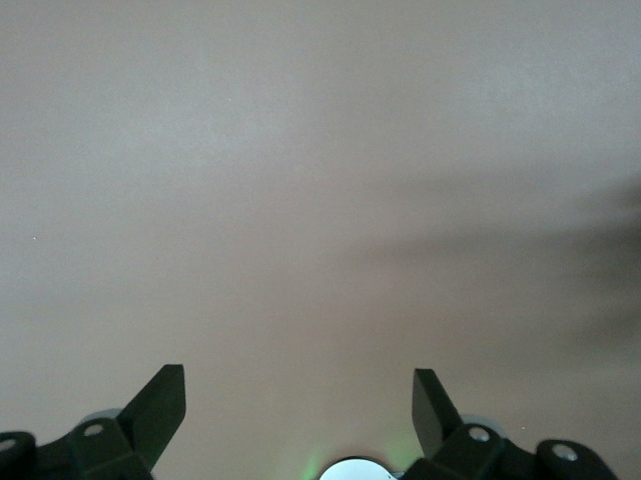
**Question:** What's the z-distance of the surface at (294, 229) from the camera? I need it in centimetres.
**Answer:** The camera is 60.4 cm from the surface at (294, 229).

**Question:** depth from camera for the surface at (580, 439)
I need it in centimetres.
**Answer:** Its depth is about 68.0 cm.

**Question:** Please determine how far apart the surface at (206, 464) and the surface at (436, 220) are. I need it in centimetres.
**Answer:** I'd say 59.7 cm.

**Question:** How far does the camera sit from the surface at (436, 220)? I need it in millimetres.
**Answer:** It's roughly 597 mm from the lens.

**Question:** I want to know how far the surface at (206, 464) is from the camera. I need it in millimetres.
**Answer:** Roughly 706 mm from the viewpoint.

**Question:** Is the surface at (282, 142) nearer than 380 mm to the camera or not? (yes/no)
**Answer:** no

